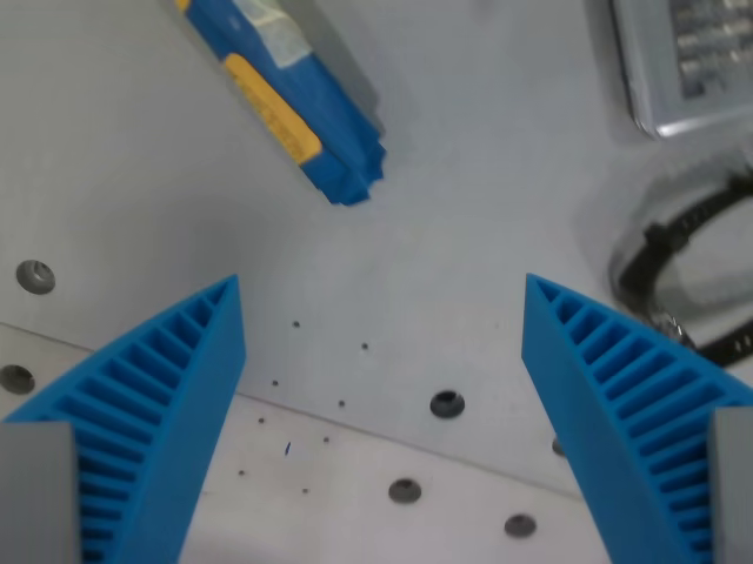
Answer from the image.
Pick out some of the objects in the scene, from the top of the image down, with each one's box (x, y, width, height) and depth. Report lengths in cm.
- blue snack package: [175, 0, 210, 206]; 26.5 cm
- black watch strap: [618, 175, 135, 192]; 31.4 cm

